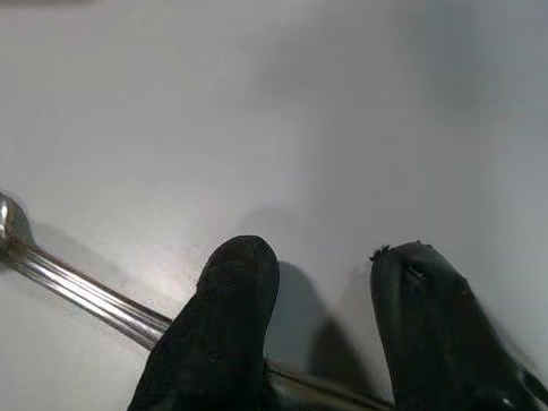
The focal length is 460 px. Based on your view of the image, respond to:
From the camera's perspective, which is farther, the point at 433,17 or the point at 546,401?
the point at 433,17

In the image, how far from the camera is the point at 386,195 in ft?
0.37

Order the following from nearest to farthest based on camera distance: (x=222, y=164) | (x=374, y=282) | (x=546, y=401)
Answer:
1. (x=546, y=401)
2. (x=374, y=282)
3. (x=222, y=164)

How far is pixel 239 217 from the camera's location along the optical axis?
0.12 m

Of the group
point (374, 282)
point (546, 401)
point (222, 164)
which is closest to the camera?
point (546, 401)

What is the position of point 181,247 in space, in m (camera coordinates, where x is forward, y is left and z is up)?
(0.119, 0.024, -0.011)

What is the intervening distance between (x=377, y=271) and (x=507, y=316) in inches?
1.19

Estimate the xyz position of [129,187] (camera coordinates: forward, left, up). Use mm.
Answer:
(129, 40, 5)

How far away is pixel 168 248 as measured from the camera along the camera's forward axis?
11.9 centimetres

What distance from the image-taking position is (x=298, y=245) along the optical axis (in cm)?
11.3

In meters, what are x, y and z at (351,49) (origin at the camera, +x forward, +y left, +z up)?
(0.133, -0.022, 0.044)

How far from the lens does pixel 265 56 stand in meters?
0.14

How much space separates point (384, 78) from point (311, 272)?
0.06 metres

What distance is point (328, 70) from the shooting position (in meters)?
0.13

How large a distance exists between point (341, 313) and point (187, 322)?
4.5cm

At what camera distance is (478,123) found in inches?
4.52

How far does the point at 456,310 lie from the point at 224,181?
7.3 centimetres

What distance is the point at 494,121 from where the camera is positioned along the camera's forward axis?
114 mm

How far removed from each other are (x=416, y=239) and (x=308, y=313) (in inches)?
1.19

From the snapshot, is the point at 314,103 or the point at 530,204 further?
the point at 314,103

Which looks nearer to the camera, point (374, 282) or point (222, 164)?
point (374, 282)

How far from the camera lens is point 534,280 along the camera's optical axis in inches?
3.92
